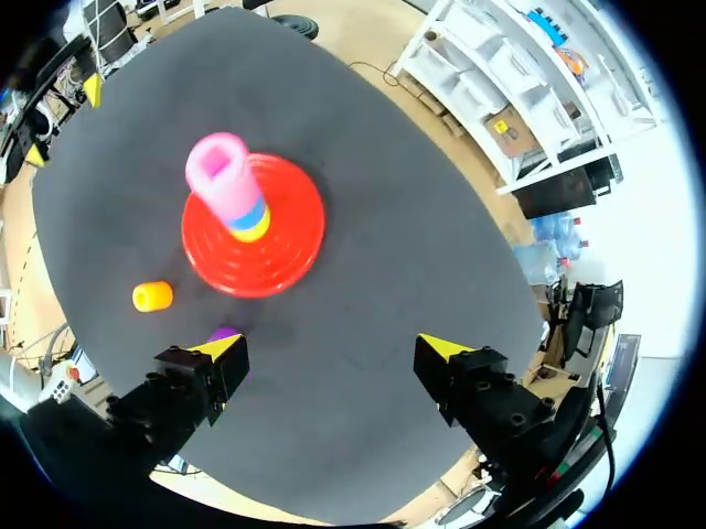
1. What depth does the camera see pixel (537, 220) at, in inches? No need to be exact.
about 49 inches
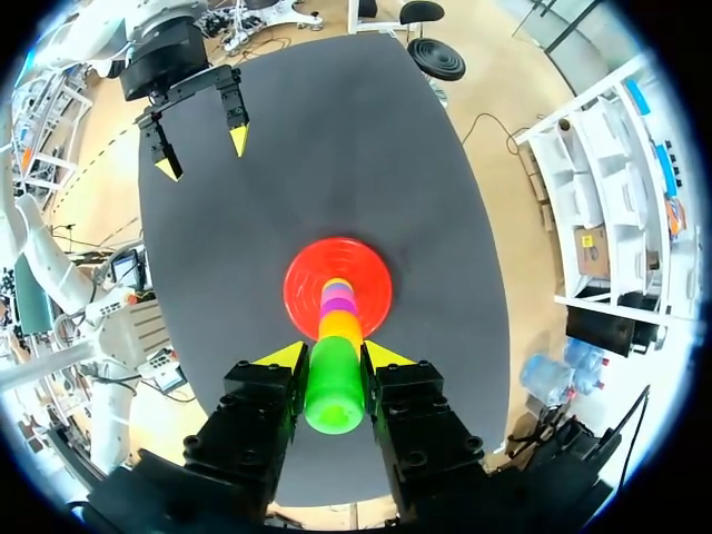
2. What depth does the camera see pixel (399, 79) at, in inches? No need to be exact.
about 14 inches
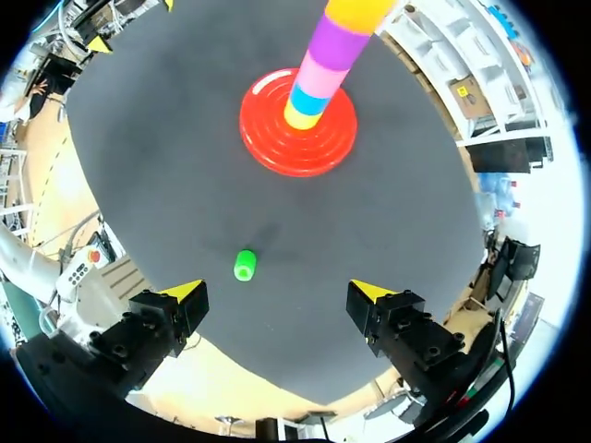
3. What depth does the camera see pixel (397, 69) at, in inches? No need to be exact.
about 10 inches
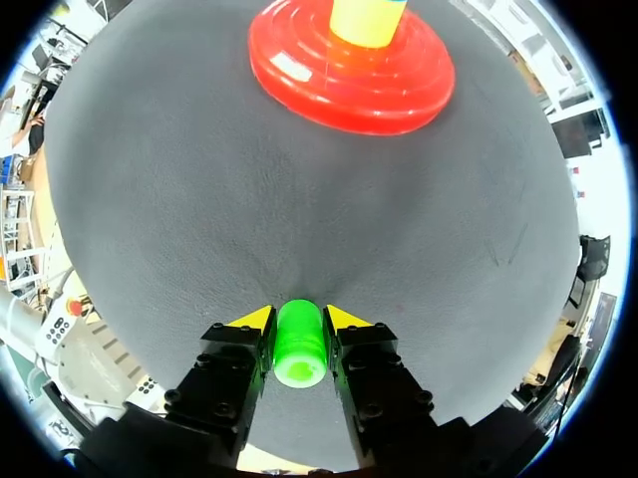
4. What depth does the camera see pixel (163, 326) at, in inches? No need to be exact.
about 5 inches
